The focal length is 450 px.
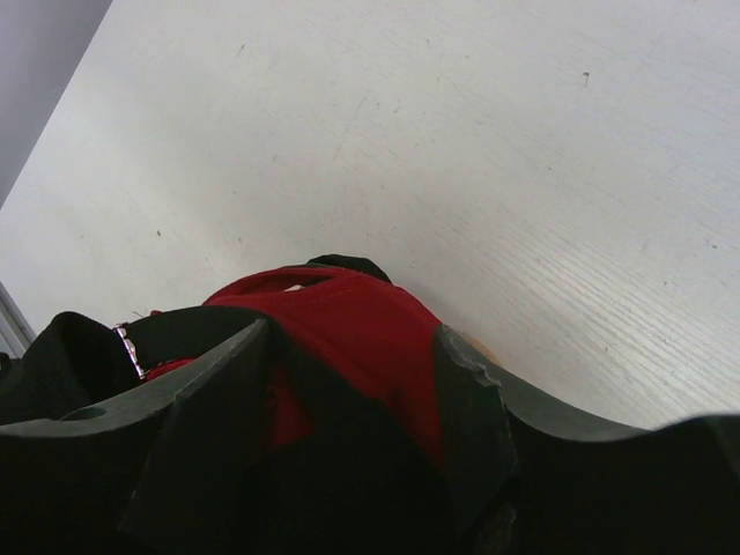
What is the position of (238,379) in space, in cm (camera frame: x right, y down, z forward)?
(-3.4, 2.4, 11.6)

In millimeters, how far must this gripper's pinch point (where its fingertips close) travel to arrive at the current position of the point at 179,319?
62

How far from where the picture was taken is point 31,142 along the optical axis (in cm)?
60.9

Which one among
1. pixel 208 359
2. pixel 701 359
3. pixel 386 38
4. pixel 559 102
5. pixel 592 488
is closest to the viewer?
pixel 592 488

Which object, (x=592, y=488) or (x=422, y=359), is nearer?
(x=592, y=488)

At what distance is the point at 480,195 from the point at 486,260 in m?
0.049

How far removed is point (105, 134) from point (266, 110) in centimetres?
22.1

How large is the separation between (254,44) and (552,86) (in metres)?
0.279

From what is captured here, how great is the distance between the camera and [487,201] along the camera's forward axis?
1.096ft

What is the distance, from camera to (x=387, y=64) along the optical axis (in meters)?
0.374

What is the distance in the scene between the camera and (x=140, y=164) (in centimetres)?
48.2

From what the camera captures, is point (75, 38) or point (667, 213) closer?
point (667, 213)

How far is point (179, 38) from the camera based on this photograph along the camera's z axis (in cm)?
47.1

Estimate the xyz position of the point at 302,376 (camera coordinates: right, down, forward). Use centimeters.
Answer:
(-2.2, 3.0, 14.6)

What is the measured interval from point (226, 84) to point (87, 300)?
282 millimetres

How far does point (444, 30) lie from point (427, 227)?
0.517 ft

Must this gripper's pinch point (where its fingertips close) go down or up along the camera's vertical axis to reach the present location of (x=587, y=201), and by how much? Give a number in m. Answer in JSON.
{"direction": "up", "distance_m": 0.073}

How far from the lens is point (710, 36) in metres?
0.286

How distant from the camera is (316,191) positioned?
0.393 metres

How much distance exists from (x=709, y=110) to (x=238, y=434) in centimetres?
33.4

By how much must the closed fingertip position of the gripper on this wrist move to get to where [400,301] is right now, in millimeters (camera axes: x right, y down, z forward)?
(18, -10, 19)

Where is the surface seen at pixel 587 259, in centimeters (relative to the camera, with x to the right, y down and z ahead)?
(14.7, -1.7, 30.5)

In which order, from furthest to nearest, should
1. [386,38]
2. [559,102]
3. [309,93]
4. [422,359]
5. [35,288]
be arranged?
[35,288]
[309,93]
[386,38]
[559,102]
[422,359]

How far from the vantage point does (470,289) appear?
33.5cm

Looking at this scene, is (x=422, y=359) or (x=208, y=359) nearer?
(x=208, y=359)

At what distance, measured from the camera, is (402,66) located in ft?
1.209

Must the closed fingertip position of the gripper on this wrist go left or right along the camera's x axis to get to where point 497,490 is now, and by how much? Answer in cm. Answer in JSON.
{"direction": "right", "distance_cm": 2.8}
